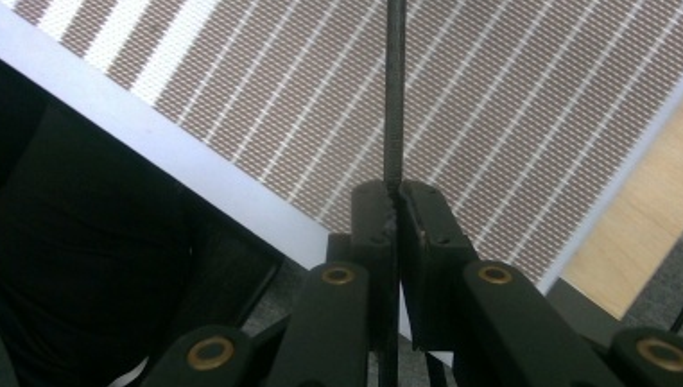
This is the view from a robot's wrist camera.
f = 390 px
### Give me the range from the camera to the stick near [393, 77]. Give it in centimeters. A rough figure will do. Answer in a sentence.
The depth of the stick near [393, 77] is 11cm.

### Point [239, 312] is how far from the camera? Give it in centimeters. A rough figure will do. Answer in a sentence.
From where the picture was taken, point [239, 312] is about 37cm away.

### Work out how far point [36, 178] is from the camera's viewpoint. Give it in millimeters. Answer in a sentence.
In camera coordinates, point [36, 178] has a depth of 308mm.

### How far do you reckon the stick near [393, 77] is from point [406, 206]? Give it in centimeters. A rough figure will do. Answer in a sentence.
The distance of the stick near [393, 77] from point [406, 206] is about 4cm.

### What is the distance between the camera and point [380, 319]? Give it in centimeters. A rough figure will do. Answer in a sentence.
From the viewpoint of this photo, point [380, 319] is 8cm away.

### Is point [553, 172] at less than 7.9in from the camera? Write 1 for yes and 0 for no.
1

